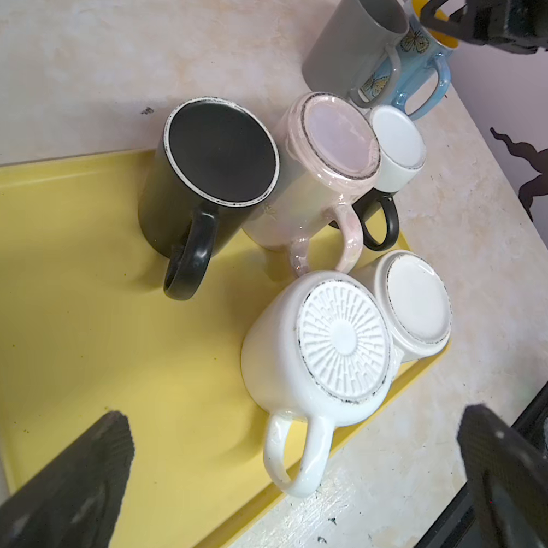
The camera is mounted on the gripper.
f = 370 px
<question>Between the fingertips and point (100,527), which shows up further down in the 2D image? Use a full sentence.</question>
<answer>Point (100,527) is further down in the 2D image.</answer>
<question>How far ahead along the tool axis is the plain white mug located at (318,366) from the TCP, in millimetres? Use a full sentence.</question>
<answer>The fingertips would come level with the plain white mug located at (318,366) after a forward move of 102 millimetres.</answer>
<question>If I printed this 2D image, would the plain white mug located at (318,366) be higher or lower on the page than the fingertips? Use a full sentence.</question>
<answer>In the 2D image, the plain white mug located at (318,366) appears higher than the fingertips.</answer>
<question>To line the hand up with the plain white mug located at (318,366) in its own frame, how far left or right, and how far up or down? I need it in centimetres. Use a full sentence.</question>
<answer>The in-plane displacement from the gripper axis to the plain white mug located at (318,366) amounts to 1.7 centimetres to the right and 8.4 centimetres down.</answer>
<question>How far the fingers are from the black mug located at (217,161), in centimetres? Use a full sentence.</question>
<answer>Measured from the fingertips, the black mug located at (217,161) is 17.6 centimetres away.</answer>
